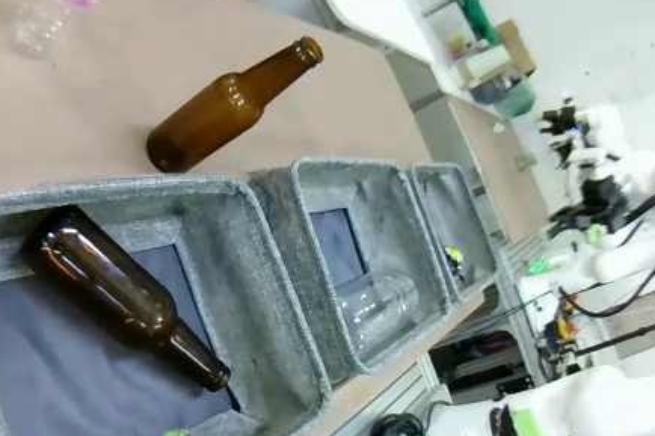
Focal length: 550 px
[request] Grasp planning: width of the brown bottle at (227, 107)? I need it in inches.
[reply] 1.9 inches.
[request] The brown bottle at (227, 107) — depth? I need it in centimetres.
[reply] 44.6 centimetres.
